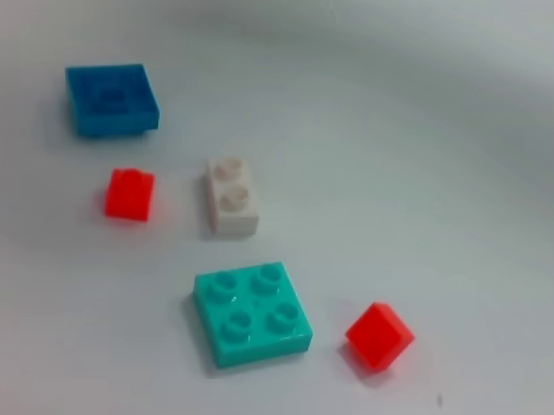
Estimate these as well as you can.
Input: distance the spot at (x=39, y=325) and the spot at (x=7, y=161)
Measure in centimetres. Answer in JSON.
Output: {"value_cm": 7.6}
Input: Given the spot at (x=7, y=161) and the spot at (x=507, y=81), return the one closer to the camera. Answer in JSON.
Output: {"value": "spot at (x=7, y=161)"}
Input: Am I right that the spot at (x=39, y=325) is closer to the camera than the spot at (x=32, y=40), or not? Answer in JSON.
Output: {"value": true}
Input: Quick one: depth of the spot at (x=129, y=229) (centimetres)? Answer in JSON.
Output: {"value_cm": 30.5}
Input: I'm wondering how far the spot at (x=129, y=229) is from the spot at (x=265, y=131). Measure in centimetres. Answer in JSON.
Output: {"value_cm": 8.1}
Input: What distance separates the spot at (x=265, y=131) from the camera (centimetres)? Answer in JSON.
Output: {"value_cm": 35.6}
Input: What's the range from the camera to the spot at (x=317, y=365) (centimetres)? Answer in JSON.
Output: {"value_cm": 27.8}
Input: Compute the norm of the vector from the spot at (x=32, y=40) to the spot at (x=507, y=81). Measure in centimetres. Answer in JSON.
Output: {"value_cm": 22.3}
